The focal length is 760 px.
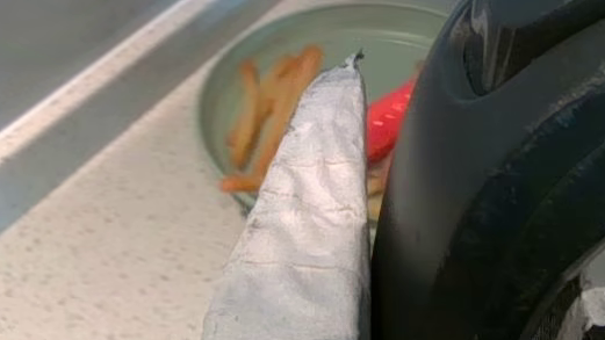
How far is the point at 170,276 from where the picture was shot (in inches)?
15.49

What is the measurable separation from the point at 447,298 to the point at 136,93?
1.304 feet

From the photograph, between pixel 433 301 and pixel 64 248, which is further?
pixel 64 248

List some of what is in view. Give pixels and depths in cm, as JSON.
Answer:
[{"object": "big loop handle", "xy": [557, 166], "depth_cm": 7.5}]

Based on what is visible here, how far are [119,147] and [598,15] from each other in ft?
1.332

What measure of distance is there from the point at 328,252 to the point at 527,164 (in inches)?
1.14

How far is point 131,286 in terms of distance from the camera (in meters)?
0.390

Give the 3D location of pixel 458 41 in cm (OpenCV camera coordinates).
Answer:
(2.0, -1.6, 9.3)

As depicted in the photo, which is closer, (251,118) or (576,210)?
(576,210)

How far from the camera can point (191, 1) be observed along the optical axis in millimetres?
491

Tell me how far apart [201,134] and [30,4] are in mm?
111

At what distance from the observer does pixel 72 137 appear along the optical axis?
1.414ft

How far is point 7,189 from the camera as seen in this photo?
15.96 inches

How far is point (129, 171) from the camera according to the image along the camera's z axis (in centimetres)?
44.4

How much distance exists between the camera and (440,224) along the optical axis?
0.280 feet

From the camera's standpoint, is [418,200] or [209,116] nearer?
[418,200]

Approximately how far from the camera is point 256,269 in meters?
0.092

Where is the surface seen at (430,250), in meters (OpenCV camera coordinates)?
(0.015, 0.009, 0.088)
